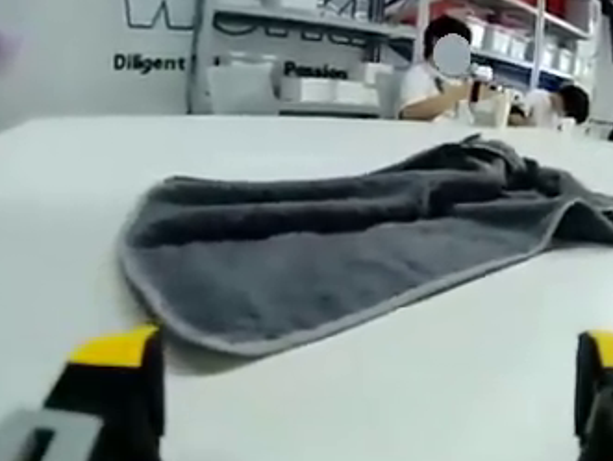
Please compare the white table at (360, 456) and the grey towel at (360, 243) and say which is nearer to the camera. white table
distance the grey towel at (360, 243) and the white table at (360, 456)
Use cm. 19.9
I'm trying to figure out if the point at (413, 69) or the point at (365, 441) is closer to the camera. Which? point at (365, 441)
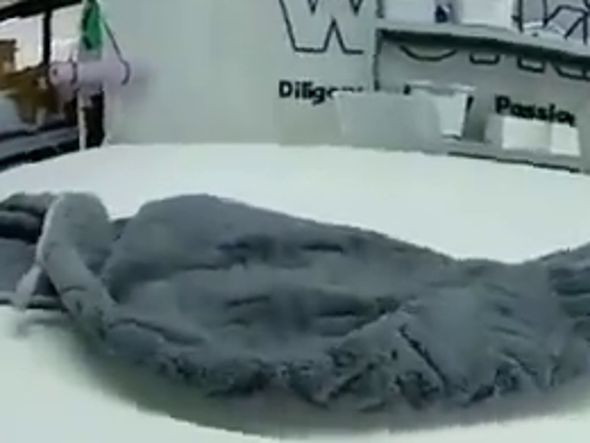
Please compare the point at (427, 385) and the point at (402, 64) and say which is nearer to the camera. point at (427, 385)
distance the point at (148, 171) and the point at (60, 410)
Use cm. 69.2
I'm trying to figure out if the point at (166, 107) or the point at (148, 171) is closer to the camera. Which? point at (148, 171)
